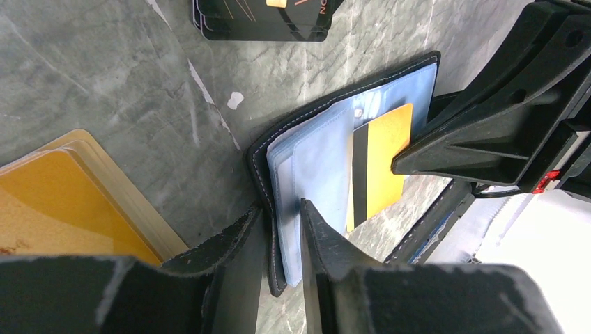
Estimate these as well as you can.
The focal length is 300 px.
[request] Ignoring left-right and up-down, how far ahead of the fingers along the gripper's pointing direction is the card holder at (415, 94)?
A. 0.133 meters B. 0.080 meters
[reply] B.
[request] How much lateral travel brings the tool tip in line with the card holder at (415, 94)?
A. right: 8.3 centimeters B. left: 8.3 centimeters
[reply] A.
